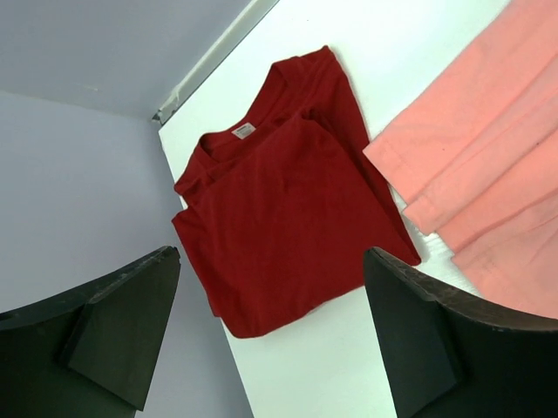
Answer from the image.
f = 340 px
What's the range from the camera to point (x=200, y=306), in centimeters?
The depth is 50.9 centimeters.
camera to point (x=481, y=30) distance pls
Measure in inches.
It's about 11.0 inches away.
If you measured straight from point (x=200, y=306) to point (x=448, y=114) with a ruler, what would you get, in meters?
Roughly 0.411 meters.
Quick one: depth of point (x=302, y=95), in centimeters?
The depth is 37.6 centimeters.
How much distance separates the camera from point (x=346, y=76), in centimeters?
Looks like 35.1 centimeters.
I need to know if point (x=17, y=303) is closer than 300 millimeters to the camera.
no
